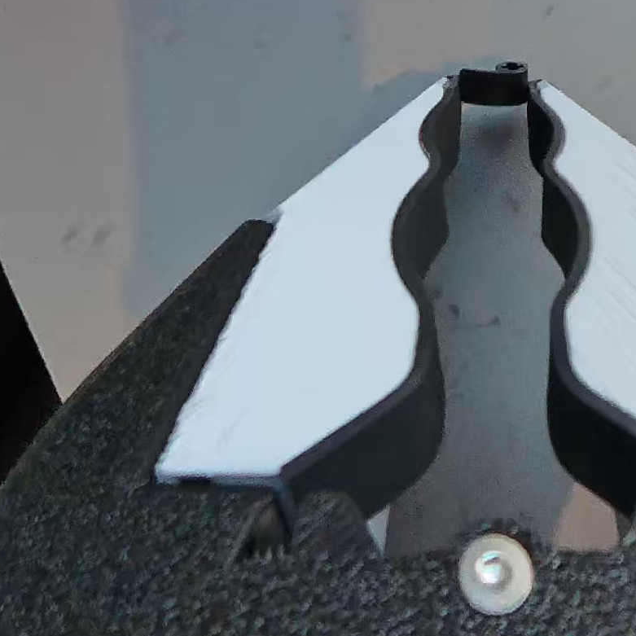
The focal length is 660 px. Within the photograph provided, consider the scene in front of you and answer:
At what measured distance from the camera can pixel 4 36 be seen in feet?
0.484

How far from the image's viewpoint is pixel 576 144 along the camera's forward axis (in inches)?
3.98

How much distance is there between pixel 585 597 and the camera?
53 mm

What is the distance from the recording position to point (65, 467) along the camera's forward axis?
7.7 centimetres

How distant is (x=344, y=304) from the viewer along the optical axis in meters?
0.085

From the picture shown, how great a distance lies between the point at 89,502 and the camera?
0.074 m

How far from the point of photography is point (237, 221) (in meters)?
0.155

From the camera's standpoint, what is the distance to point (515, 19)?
138 millimetres
